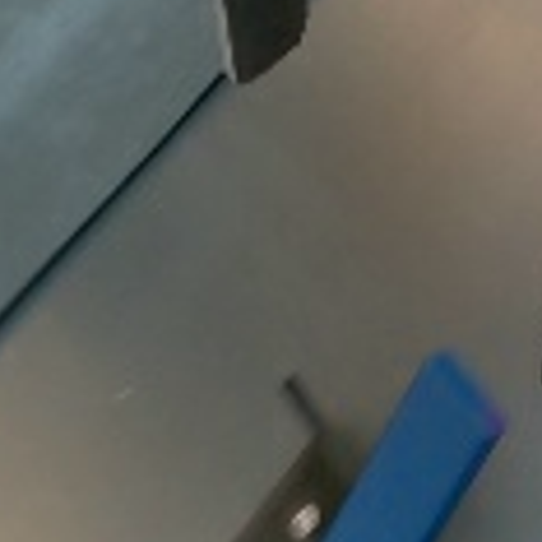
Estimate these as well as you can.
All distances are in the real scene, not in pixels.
(1) Can you measure pixel (497,391) to pixel (456,141)?
Solution: 112 millimeters
(2) Say the depth of pixel (372,400).
Solution: 369 millimeters
(3) How far is it from pixel (372,400) over to pixel (280,118)?
Solution: 142 millimeters
(4) Depth estimate for pixel (456,141), please.
Solution: 400 millimeters
